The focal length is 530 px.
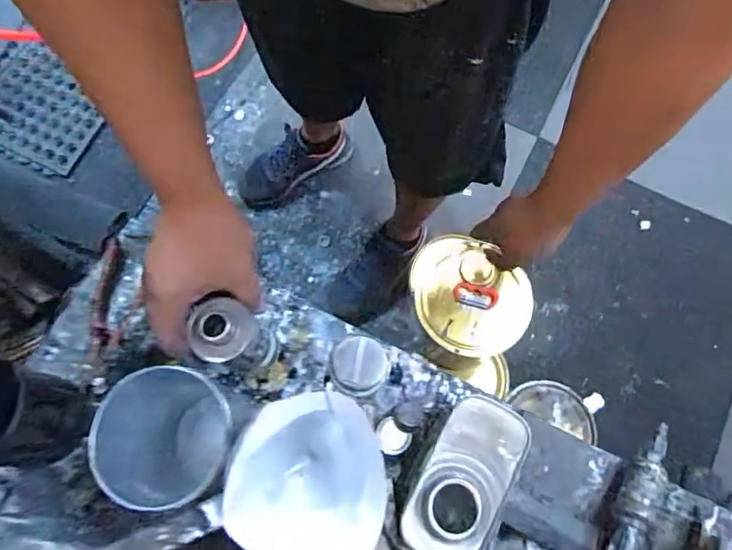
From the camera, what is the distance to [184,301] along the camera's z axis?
427mm

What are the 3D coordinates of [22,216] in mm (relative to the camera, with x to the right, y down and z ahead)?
(-759, -131, 1219)

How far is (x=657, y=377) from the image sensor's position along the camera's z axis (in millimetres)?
1065

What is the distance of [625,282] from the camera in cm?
112.5

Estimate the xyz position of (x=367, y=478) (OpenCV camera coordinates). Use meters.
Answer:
(0.002, 0.145, 0.386)

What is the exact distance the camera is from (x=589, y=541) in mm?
501

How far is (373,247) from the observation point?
1.140m

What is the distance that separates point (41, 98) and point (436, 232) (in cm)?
98.7

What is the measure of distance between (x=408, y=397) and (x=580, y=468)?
18.8cm

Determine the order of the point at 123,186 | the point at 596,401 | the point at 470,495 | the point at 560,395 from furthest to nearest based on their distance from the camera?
the point at 123,186 > the point at 596,401 > the point at 560,395 > the point at 470,495

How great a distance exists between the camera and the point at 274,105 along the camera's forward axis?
4.153 feet

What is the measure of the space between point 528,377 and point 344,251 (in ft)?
1.546

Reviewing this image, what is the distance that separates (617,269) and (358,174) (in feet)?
2.025

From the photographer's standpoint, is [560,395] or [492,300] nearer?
[492,300]

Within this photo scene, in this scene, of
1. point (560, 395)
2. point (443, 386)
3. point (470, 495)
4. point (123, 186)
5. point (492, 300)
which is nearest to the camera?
point (470, 495)

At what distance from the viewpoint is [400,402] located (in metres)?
0.549

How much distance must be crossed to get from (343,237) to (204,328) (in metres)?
0.748

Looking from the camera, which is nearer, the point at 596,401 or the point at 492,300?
the point at 492,300

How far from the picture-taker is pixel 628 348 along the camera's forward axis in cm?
108.9

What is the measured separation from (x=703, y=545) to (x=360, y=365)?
361mm

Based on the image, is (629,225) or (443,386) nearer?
(443,386)

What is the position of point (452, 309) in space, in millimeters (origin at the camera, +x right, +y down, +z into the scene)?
(121, 47, 730)

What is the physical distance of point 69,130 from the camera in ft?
4.175
